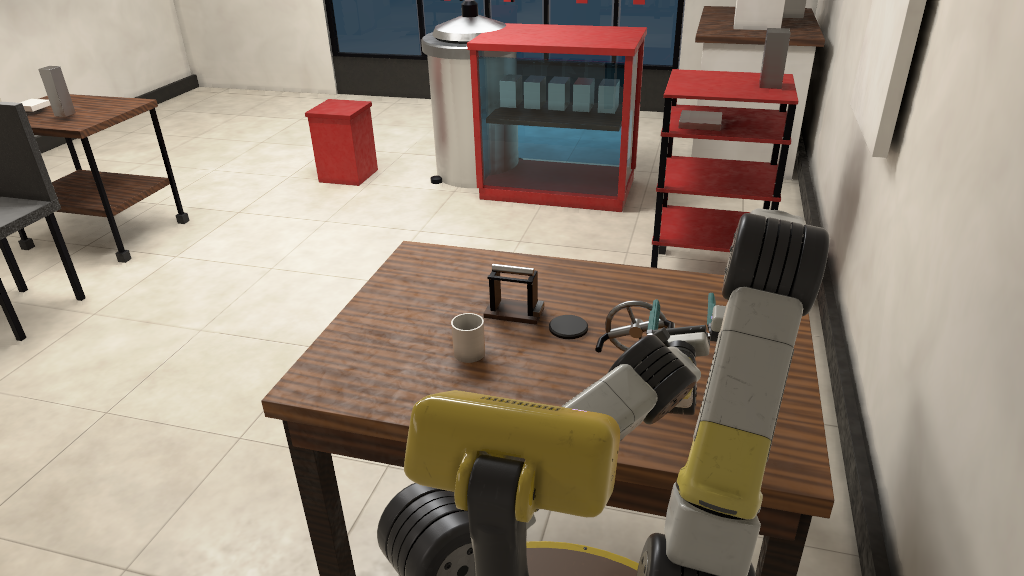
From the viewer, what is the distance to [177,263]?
391.6 cm

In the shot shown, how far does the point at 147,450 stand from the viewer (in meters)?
2.655

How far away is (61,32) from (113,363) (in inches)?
151.15

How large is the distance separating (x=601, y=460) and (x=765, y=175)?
3166 mm

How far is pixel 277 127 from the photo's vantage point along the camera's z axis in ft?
19.461

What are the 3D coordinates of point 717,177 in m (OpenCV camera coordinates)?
(0.959, -0.515, 3.374)

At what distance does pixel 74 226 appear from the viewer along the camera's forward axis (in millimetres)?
4359

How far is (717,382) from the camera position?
795 mm

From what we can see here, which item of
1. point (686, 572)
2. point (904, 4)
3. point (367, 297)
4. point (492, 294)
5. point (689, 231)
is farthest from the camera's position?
point (689, 231)

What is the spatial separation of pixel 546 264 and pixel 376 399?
76.3 centimetres

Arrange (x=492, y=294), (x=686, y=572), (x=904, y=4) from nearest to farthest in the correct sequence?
(x=686, y=572) < (x=492, y=294) < (x=904, y=4)

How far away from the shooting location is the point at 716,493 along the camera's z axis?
0.776 meters

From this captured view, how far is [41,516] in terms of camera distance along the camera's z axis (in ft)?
7.854

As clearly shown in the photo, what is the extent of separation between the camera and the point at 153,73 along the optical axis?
6589mm

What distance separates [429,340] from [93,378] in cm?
194.6

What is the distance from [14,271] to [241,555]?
233.8 centimetres

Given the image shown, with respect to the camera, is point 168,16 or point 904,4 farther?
point 168,16

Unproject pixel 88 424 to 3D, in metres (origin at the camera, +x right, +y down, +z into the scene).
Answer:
(-1.632, 0.526, 2.788)

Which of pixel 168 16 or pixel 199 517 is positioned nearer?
pixel 199 517

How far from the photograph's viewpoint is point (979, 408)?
158.2 centimetres

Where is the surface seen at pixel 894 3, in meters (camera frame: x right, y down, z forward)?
(1.317, -0.980, 2.491)

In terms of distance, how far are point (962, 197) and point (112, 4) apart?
6527mm

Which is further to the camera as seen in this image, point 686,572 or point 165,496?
point 165,496
